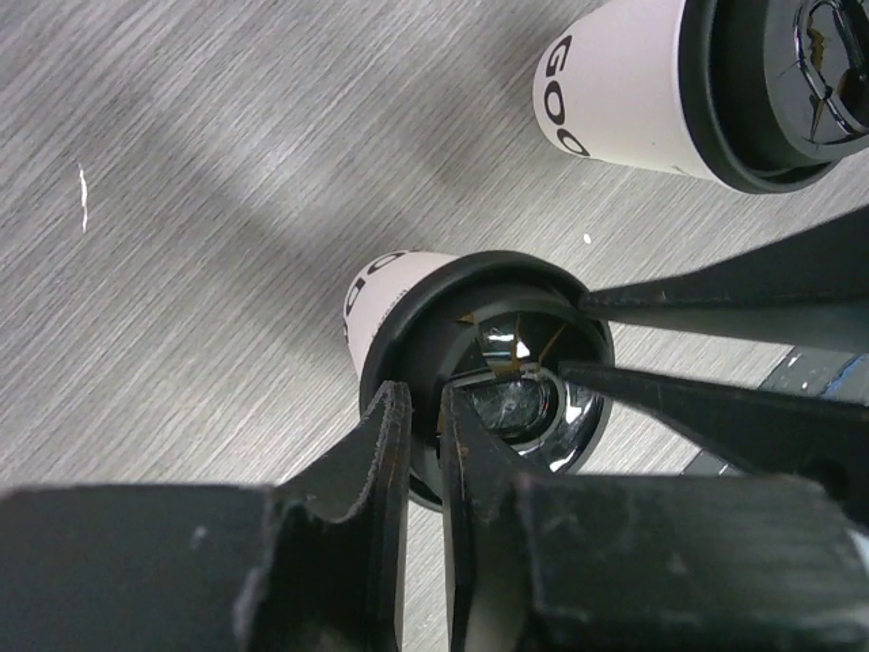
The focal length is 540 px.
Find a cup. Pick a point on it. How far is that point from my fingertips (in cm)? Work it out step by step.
Where the fingertips would meet: at (423, 394), depth ≈ 14.9 cm
Cup: at (486, 322), depth ≈ 15.3 cm
Ahead = object depth - fingertip depth = 15.3 - 14.9 = 0.4 cm
Right of the fingertips ≈ 1.8 cm
Down from the fingertips ≈ -2.0 cm
Total distance = sqrt(ahead^2 + right^2 + down^2) = sqrt(0.4^2 + 1.8^2 + (-2.0)^2) = 2.7 cm
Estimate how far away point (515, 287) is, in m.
0.16
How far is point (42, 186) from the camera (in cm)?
20.4
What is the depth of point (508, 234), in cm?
28.0
